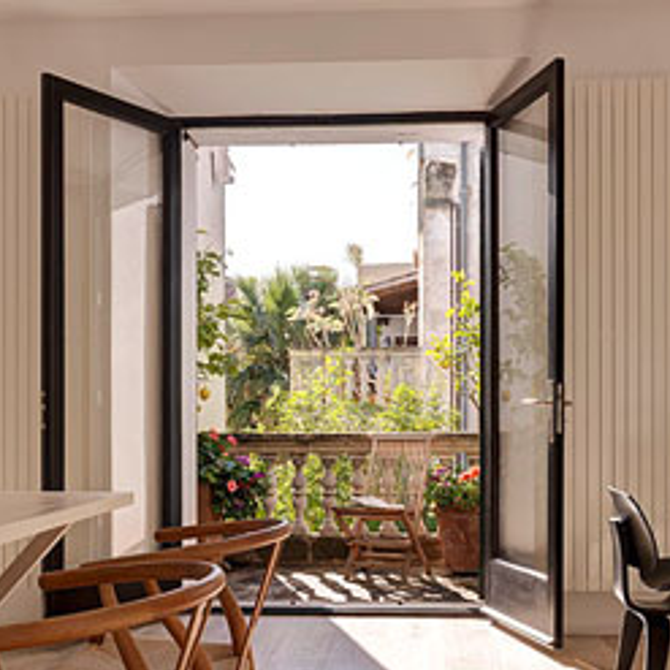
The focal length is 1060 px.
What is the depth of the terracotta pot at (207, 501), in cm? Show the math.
Opposite edges: (203, 483), (205, 523)
Actual size ≈ 27.1 cm
Apparent size = √((205 − 203)² + (523 − 483)²) = 40 px
Depth = focal length × actual size ÷ apparent size = 1060 × 27.1 ÷ 40 = 718.1 cm
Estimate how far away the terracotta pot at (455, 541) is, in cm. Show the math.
Opposite edges: (456, 509), (458, 575)
Actual size ≈ 41.5 cm
Apparent size = √((458 − 456)² + (575 − 509)²) = 66 px
Depth = focal length × actual size ÷ apparent size = 1060 × 41.5 ÷ 66 = 666.5 cm
